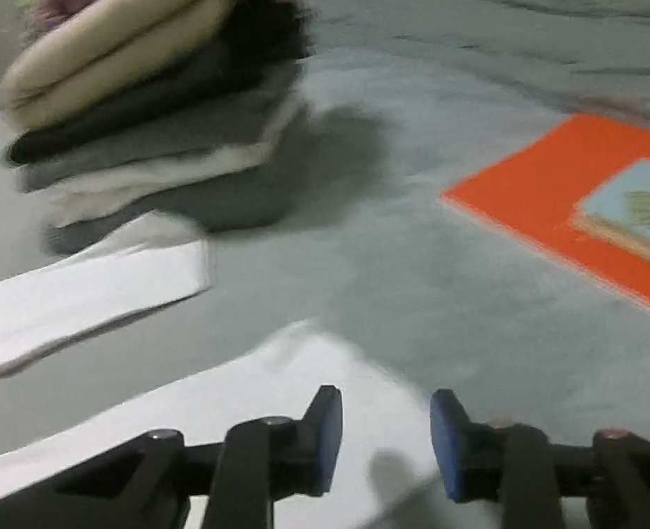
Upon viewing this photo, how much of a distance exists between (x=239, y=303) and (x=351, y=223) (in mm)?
90

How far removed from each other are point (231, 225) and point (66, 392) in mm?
158

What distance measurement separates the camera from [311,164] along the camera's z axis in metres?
0.42

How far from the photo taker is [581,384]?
0.18 metres

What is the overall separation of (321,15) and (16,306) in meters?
0.69

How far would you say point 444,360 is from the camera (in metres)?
0.21

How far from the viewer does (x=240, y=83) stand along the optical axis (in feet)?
0.97

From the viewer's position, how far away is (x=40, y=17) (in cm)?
77.5

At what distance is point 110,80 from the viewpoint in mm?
314

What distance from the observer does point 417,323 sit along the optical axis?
0.780ft

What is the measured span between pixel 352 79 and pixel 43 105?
34.5 cm

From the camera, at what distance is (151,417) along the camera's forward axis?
214mm

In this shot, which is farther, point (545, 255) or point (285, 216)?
point (285, 216)

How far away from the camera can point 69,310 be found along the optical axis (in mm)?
314

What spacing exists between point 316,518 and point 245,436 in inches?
3.51

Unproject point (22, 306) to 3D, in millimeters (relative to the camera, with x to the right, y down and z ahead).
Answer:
(-222, 29, 335)

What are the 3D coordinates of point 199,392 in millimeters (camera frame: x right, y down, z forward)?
(-57, 56, 224)

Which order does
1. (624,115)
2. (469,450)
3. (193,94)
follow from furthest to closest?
(624,115)
(193,94)
(469,450)

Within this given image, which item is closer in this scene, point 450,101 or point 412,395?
point 412,395

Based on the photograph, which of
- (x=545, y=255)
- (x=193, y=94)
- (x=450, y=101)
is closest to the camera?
(x=545, y=255)

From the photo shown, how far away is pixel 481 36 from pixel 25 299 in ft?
1.58

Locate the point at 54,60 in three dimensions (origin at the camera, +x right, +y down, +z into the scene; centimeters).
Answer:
(-18.8, -13.8, 30.5)

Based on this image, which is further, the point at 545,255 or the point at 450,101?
the point at 450,101
